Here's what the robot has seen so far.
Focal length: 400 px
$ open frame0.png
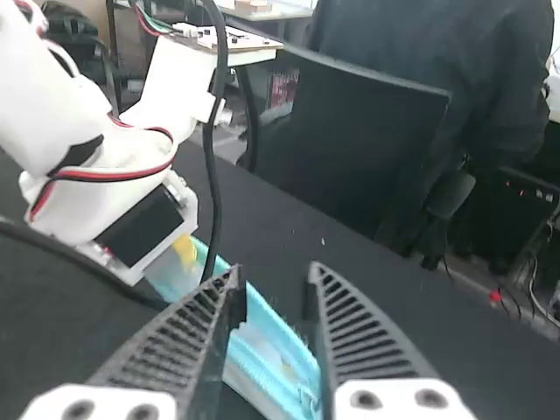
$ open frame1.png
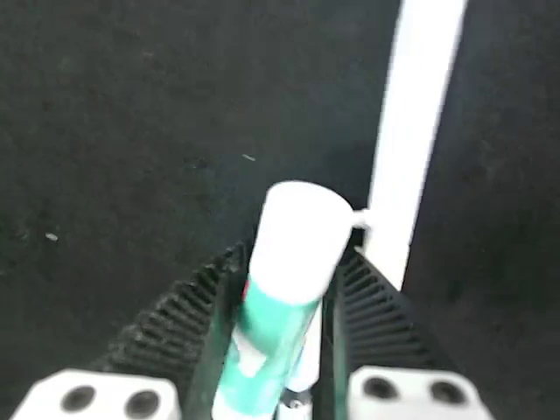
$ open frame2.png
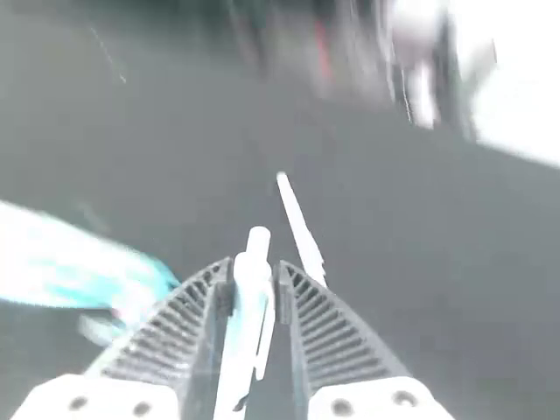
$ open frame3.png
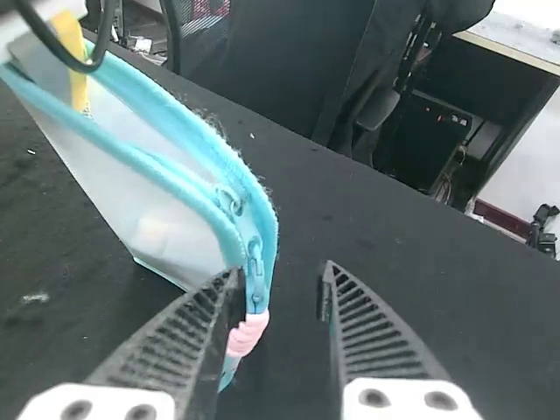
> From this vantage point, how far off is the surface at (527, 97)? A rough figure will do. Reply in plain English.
Around 110cm.
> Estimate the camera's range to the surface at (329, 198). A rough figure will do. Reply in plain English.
Depth: 41cm.
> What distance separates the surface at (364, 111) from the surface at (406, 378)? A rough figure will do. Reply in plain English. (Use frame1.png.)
roughly 6cm
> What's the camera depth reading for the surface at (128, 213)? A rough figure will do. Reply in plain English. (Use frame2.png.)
Approximately 38cm.
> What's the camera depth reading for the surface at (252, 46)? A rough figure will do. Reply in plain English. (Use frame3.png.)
It's 68cm away.
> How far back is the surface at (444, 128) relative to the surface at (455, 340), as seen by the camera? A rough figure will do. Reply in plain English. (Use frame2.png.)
The gap is 11cm.
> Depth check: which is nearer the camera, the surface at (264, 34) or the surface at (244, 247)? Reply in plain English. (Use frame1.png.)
The surface at (264, 34), by the look of it.
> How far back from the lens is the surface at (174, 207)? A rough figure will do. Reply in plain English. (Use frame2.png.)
38cm or so.
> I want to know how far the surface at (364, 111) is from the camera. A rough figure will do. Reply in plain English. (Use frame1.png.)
Estimated at 11cm.
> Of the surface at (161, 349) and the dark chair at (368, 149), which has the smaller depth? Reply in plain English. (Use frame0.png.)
Should be the surface at (161, 349).
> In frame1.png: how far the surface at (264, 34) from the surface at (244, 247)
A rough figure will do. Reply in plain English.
6cm
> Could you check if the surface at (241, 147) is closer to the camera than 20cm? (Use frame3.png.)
no
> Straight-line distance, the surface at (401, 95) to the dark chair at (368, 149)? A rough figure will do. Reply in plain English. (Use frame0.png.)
About 11cm.
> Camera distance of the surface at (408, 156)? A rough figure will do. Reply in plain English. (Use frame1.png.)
Maybe 11cm.
